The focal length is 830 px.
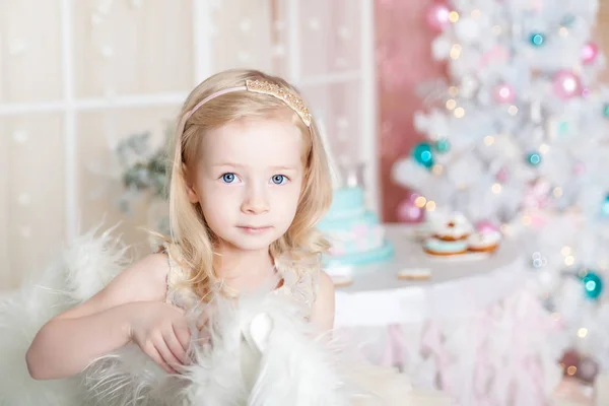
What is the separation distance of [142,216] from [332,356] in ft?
6.95

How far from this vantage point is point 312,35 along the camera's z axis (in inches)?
151

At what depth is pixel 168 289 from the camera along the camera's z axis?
145 cm

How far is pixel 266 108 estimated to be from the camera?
4.63 ft

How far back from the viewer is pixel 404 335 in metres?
2.09

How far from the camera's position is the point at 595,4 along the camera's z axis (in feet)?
10.9

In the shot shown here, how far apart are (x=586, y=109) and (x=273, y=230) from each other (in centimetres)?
227

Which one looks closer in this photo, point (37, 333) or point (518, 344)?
point (37, 333)

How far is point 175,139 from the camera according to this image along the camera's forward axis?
148 cm

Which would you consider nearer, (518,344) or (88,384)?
(88,384)

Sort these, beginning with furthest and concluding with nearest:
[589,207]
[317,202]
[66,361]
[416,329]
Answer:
[589,207] → [416,329] → [317,202] → [66,361]

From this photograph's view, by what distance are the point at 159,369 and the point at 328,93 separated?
110 inches

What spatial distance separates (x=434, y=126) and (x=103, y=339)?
8.08ft

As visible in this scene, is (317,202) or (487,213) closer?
(317,202)

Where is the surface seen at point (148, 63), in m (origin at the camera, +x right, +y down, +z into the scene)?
(-0.59, -0.53, 3.16)

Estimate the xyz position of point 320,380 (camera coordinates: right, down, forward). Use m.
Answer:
(0.02, 0.23, 1.07)

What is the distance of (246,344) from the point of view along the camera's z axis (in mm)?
1121

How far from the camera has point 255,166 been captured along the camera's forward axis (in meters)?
1.38

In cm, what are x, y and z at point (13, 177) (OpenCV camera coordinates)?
(-98, -9, 281)

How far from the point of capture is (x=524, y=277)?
2.39 metres

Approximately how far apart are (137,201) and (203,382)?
206cm

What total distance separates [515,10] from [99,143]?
1.74 metres

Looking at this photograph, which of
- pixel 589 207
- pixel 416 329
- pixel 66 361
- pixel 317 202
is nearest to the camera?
pixel 66 361
